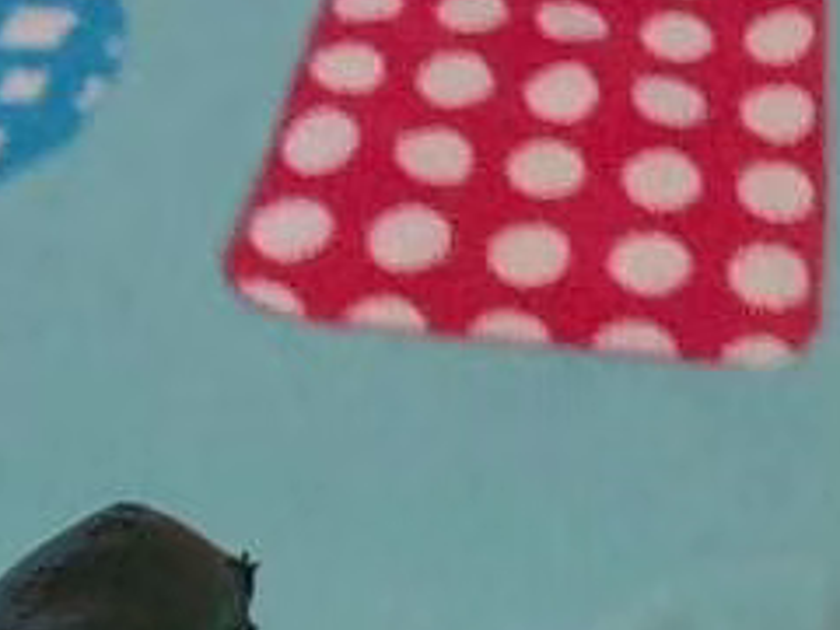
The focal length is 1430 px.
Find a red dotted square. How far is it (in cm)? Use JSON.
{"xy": [523, 152], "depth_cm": 34.8}
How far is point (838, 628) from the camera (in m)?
0.237
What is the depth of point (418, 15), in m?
0.376
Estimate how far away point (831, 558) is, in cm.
28.2
